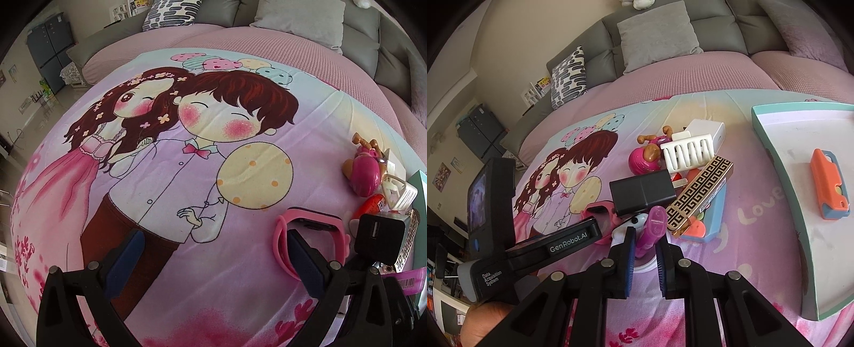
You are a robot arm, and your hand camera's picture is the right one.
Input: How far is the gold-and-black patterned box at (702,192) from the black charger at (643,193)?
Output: approx. 4.7 centimeters
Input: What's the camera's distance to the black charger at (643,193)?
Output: approx. 12.9 centimeters
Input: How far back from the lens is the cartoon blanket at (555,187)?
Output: approx. 29.4 centimeters
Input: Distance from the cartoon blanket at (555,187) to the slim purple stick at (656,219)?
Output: approx. 27.1 centimeters
